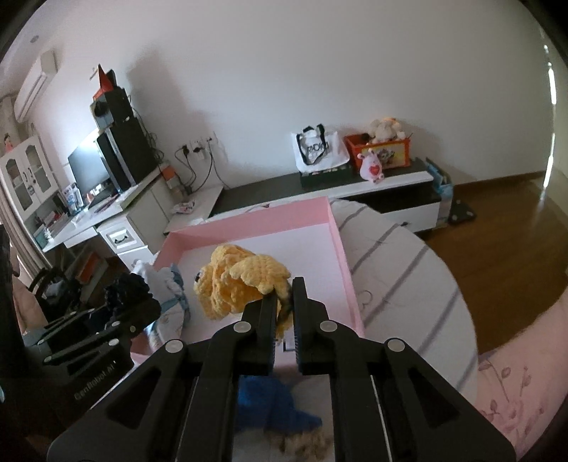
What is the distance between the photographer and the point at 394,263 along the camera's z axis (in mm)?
250

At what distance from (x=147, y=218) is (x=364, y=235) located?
115.2 cm

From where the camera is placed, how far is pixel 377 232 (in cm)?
30.0

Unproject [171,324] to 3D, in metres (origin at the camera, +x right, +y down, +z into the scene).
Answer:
(-0.131, 0.114, 0.222)

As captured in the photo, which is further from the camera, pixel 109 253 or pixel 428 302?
pixel 109 253

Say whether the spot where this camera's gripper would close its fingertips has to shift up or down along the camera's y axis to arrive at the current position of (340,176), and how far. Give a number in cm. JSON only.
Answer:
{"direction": "up", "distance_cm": 33.4}

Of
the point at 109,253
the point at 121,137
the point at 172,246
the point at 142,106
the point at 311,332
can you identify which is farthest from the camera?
the point at 109,253

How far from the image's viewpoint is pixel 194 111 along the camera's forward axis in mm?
1150

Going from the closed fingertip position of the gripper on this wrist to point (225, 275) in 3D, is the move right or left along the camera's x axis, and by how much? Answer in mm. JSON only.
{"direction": "left", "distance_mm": 33}

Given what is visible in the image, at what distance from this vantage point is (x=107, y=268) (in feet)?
6.493

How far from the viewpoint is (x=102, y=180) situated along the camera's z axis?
1.309 meters

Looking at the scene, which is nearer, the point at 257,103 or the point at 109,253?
the point at 257,103

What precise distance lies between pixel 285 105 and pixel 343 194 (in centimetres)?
63.0

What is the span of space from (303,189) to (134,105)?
1311 millimetres

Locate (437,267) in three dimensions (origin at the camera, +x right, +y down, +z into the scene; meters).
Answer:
(0.199, 0.048, 0.223)

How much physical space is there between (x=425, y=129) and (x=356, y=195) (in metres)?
0.802

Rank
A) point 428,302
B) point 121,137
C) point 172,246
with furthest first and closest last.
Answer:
point 121,137
point 172,246
point 428,302

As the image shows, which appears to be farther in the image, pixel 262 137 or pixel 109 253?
pixel 109 253

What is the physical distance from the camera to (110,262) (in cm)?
202.6

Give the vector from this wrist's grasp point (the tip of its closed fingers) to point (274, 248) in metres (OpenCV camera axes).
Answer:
(-0.010, -0.007, 0.207)

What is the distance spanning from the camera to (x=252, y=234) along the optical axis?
0.371 metres

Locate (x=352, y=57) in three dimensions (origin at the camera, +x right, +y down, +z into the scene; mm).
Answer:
(419, -1001, 926)

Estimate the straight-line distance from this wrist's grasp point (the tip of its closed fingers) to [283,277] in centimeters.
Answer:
1.8

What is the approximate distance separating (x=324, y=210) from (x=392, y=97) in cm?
122.5

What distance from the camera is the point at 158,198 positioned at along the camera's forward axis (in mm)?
1175

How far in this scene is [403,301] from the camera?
206 mm

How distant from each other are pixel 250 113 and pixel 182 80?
510mm
